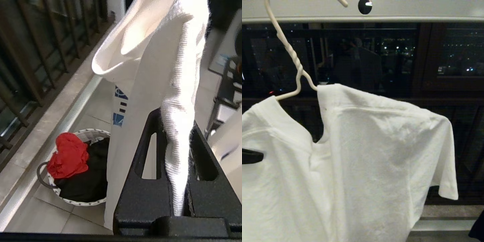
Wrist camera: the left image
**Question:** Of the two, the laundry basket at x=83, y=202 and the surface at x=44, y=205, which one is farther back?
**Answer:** surface at x=44, y=205

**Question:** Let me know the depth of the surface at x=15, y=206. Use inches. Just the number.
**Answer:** 44.6

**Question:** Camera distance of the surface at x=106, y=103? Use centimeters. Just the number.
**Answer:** 149.6

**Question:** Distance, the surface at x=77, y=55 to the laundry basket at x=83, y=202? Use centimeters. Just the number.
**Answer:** 78.9

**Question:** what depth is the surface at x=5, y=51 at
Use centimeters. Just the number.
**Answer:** 86.6

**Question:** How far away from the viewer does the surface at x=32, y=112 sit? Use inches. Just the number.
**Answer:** 44.2

